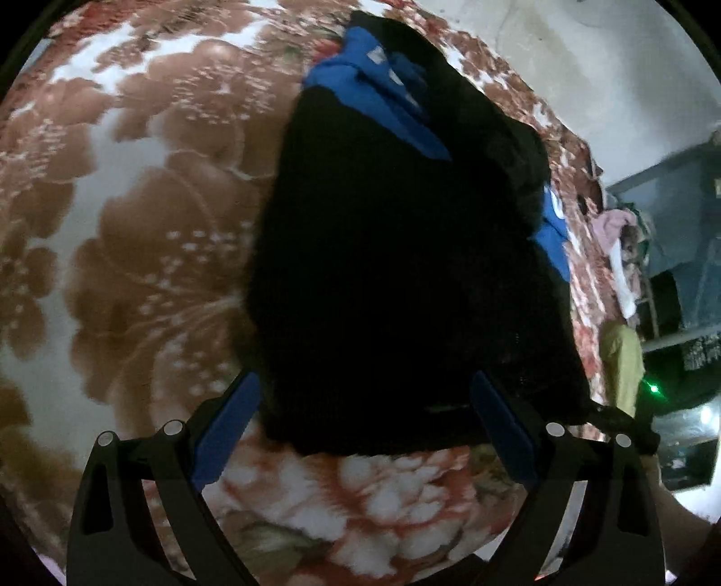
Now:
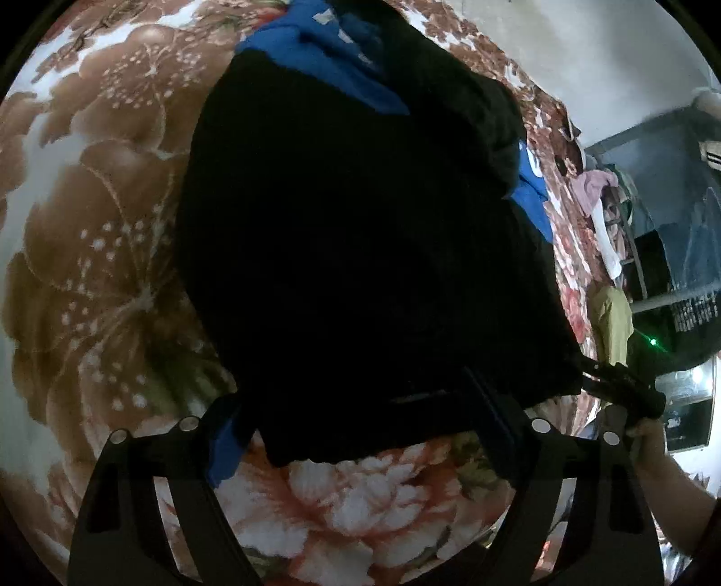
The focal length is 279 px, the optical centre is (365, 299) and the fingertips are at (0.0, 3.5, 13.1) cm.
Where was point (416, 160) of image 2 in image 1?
[456, 203]
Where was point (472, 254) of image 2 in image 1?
[499, 290]
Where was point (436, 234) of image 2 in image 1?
[471, 271]
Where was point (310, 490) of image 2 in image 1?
[353, 481]
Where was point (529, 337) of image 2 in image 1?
[543, 367]
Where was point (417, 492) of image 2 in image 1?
[439, 491]
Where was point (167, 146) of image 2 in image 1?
[246, 168]
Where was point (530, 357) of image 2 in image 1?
[542, 385]
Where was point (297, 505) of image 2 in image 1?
[341, 494]
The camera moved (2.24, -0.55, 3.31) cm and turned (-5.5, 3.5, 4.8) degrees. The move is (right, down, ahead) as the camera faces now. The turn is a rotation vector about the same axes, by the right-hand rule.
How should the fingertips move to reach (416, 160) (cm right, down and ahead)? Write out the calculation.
In image 1: (456, 203)
Lens distortion: too large to triangulate
Depth by eye ≈ 23.4 cm
Right of the camera ≈ 4.8 cm
Down from the camera ≈ -13.0 cm
From the fingertips = (right, down, depth) − fingertips = (4.8, -13.0, 23.4) − (0.0, 3.5, 13.1) = (4.8, -16.5, 10.3) cm
Would the fingertips close on that exact spot? no
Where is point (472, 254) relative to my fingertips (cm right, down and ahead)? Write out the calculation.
In image 1: (499, 290)
Lens distortion: small
Without the rotation = (499, 290) rotated by (5.5, -3.5, -4.8) degrees = (477, 253)
Disparity in x = 477 − 472 = 5 px, too small to triangulate
Depth by eye ≈ 24.5 cm
Right of the camera ≈ 10.0 cm
Down from the camera ≈ -4.2 cm
From the fingertips = (right, down, depth) − fingertips = (10.0, -4.2, 24.5) − (0.0, 3.5, 13.1) = (10.0, -7.7, 11.4) cm
Would the fingertips close on that exact spot? no
